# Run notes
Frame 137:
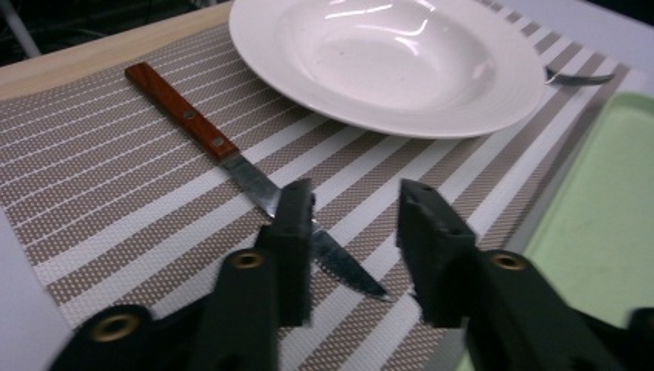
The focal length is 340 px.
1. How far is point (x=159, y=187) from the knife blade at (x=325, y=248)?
roughly 8.8 cm
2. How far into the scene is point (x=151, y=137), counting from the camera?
roughly 18.6 cm
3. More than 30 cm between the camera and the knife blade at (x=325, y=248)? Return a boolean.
false
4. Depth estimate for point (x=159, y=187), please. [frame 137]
roughly 16.7 cm
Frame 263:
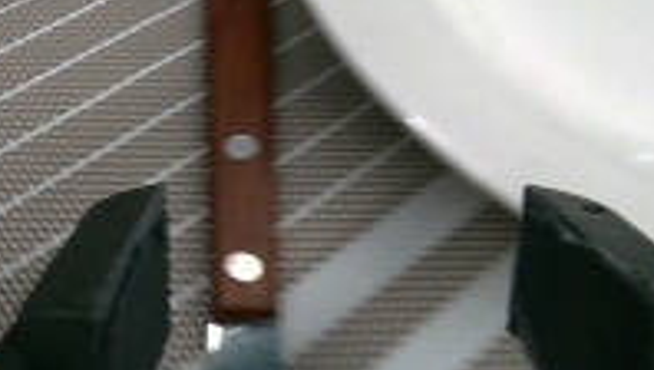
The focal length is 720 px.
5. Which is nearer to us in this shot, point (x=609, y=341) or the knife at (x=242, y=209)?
point (x=609, y=341)
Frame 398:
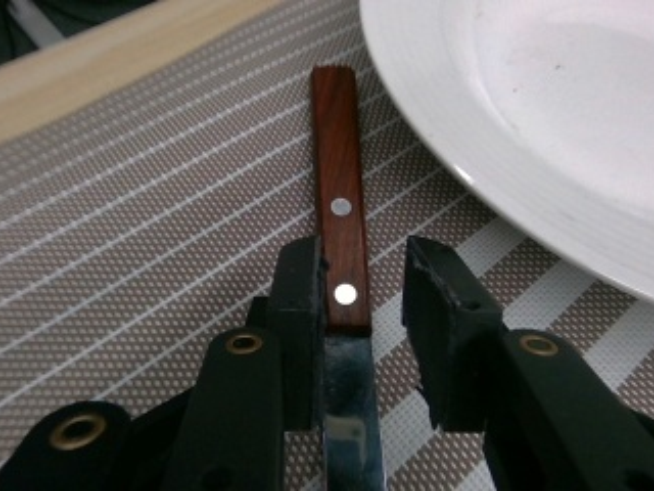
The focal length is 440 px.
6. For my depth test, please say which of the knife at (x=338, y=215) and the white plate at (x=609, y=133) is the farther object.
the white plate
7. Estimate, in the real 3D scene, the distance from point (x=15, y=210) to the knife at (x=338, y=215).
roughly 10.1 cm
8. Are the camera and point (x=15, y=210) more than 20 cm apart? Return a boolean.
false
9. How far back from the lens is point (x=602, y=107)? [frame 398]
roughly 16.2 cm
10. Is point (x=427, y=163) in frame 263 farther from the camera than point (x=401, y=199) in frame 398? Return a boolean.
true
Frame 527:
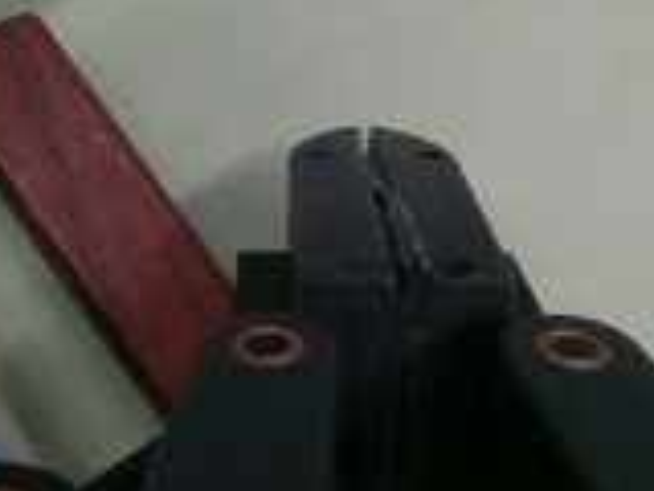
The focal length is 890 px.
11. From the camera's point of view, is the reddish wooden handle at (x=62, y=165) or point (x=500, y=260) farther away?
the reddish wooden handle at (x=62, y=165)
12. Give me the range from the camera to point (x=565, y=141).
roughly 12.6 cm
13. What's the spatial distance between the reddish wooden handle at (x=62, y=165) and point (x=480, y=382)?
roughly 5.7 cm
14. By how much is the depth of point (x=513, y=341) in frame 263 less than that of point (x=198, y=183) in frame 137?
2.4 cm
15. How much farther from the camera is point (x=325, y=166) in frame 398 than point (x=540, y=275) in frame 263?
4.4 cm
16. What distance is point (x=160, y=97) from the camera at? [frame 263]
roughly 16.5 cm
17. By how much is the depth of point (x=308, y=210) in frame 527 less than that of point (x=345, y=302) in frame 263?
6.2 cm
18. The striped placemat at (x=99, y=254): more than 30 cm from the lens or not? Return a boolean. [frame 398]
false
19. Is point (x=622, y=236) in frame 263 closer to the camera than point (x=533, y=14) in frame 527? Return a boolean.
true
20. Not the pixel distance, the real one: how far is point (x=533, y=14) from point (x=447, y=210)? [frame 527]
roughly 6.1 cm
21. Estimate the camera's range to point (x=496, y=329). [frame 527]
roughly 7.7 cm
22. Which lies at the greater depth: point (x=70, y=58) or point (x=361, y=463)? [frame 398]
point (x=70, y=58)
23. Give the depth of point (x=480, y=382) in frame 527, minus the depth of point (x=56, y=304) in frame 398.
-4.6 cm
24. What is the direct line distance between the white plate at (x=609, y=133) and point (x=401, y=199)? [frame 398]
roughly 8.1 cm
